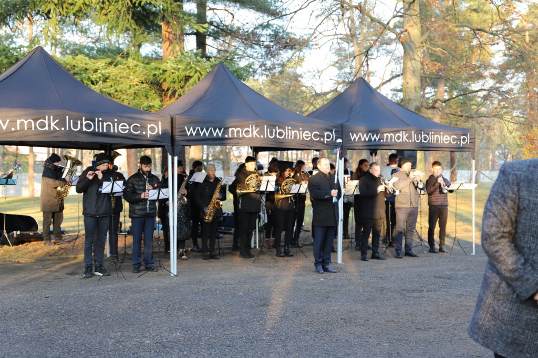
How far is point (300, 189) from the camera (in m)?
10.633
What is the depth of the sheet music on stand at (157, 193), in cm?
900.0
